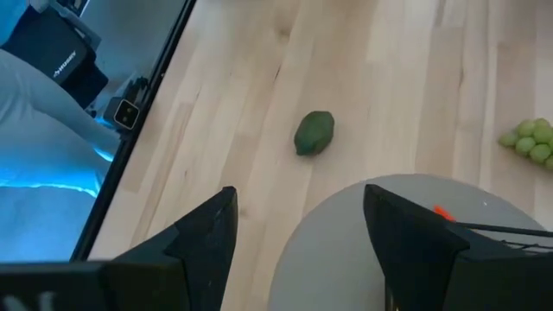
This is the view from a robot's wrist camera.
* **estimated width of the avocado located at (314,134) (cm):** 5.4
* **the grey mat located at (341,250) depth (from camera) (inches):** 14.5
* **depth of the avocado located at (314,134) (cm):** 39.9
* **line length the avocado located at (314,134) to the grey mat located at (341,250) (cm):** 16.2
